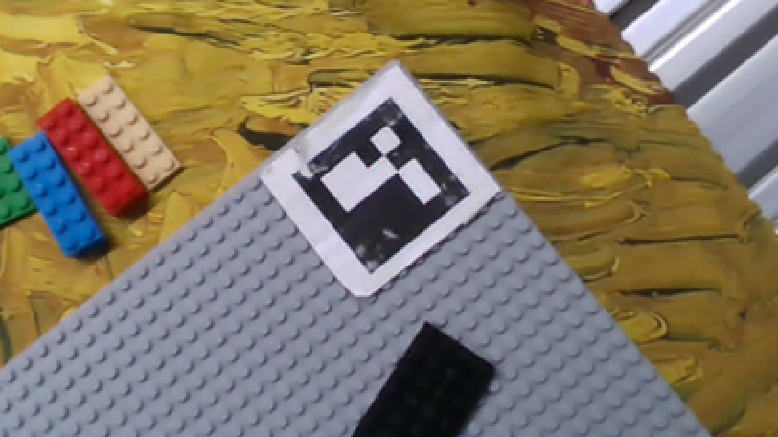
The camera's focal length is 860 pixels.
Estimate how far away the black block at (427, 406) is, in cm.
31.5
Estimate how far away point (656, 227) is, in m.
0.332
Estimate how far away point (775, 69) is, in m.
0.337
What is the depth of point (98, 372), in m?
0.334
